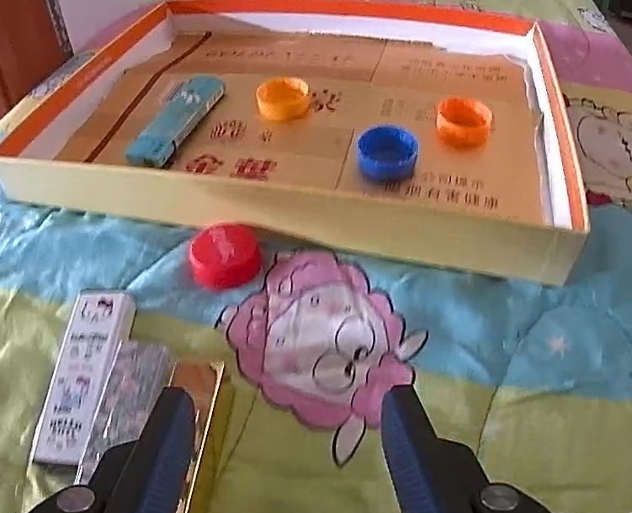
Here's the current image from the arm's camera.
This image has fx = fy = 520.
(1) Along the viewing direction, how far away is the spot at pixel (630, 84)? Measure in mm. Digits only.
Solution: 338
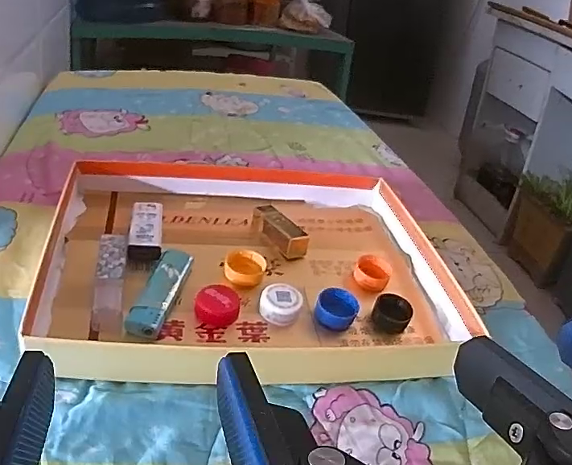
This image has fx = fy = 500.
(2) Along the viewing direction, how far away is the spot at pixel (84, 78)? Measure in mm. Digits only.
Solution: 758
